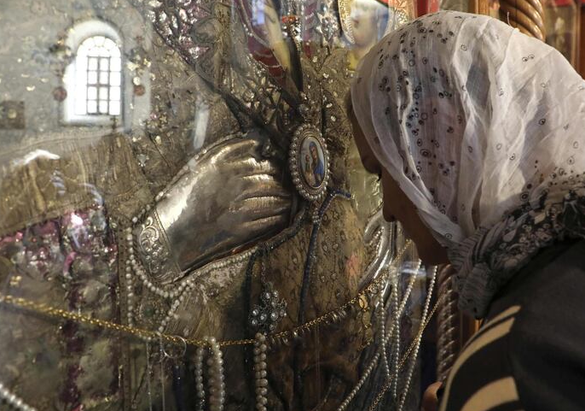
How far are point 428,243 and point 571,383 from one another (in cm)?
38

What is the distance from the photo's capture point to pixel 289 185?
2.97ft

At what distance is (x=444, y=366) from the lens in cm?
140

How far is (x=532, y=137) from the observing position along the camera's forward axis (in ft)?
2.04

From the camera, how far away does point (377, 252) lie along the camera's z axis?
118cm

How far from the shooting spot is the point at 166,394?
686mm

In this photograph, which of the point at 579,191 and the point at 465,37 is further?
the point at 465,37

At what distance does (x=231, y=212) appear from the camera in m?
0.79

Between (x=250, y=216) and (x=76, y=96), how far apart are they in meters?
0.33

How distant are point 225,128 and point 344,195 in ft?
1.22

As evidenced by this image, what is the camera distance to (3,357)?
53 centimetres

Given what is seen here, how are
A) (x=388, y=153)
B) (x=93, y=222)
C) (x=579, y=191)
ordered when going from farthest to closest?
1. (x=388, y=153)
2. (x=93, y=222)
3. (x=579, y=191)

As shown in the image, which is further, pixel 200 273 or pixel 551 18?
pixel 551 18

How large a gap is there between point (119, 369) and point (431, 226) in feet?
1.45

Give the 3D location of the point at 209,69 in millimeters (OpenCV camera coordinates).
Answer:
(-120, -197, 743)

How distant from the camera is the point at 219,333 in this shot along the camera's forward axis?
77cm

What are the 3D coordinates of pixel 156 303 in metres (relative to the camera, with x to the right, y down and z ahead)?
(-0.18, 0.13, 0.67)

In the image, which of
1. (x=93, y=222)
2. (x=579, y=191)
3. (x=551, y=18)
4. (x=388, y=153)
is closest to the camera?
(x=579, y=191)

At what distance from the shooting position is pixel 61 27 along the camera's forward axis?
0.57 m

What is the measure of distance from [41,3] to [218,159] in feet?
0.99

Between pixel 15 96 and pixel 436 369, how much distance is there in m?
1.23

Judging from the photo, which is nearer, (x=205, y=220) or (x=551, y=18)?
(x=205, y=220)

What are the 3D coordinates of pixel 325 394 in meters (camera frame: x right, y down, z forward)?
(0.06, 0.37, 1.01)
